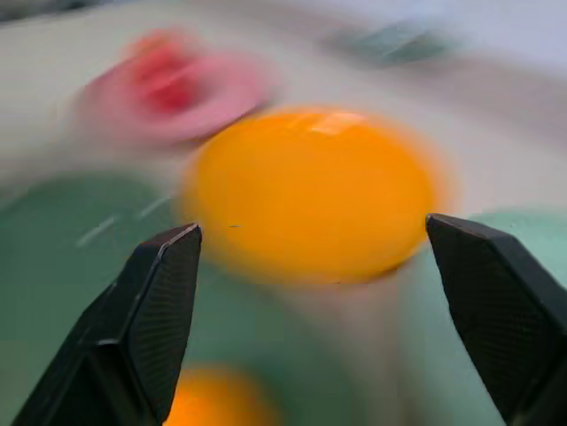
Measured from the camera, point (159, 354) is 7 cm away.
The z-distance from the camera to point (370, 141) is 31 cm.
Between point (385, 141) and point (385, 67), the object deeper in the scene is point (385, 67).
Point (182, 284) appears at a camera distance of 8 cm.
